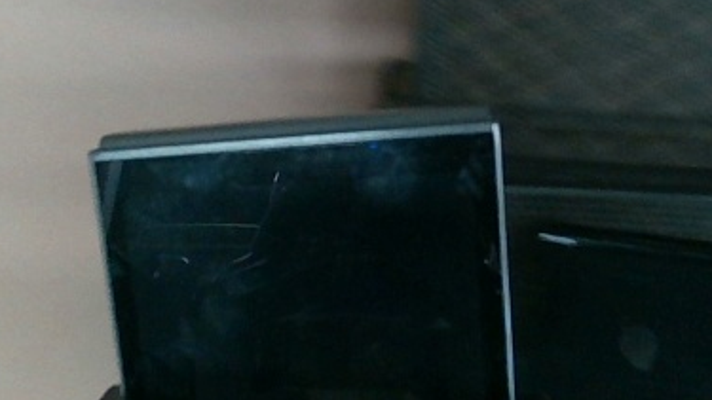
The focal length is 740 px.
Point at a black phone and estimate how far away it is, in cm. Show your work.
Pixel: (308, 270)
Edges: (120, 356), (508, 326)
Size in pixels = √((508 − 120)² + (356 − 326)²) = 389 px
Physical size ≈ 7.5 cm
Depth = focal length × physical size / size in pixels = 740 × 7.5 / 389 = 14.3 cm
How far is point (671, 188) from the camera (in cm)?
19.9
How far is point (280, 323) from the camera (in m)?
0.141
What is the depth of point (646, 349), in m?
0.226
